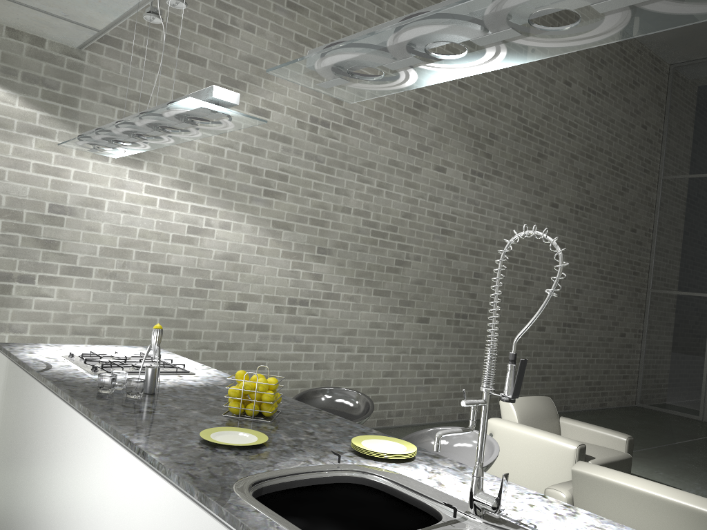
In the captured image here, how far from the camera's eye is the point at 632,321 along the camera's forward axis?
10.3m

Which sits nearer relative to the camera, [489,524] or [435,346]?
[489,524]

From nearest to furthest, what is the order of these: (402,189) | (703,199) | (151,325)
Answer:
(151,325) → (402,189) → (703,199)

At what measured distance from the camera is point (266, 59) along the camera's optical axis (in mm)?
5492

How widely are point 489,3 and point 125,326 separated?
4.34 meters

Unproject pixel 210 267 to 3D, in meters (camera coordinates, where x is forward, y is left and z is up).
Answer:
(5.24, 1.23, -0.02)

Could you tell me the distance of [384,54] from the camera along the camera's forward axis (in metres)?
1.37

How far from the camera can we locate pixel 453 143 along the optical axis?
23.6ft

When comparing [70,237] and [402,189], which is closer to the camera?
[70,237]

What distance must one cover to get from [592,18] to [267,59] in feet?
15.7

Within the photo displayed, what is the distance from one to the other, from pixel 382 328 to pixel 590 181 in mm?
4629

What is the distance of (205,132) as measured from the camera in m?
2.36

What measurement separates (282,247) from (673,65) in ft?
28.4

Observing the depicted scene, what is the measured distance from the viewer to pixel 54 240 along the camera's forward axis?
4.44m

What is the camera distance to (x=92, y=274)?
4613 millimetres

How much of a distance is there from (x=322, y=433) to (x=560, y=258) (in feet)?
3.74

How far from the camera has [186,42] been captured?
5000 millimetres

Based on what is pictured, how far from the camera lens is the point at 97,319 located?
4653 millimetres

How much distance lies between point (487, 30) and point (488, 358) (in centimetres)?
79

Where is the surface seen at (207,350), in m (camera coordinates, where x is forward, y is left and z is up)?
(5.26, 1.26, -0.74)

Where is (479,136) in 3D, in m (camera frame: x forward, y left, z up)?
(7.48, -1.54, 1.56)

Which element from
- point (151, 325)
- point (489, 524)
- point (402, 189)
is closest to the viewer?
point (489, 524)

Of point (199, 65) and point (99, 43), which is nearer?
point (99, 43)
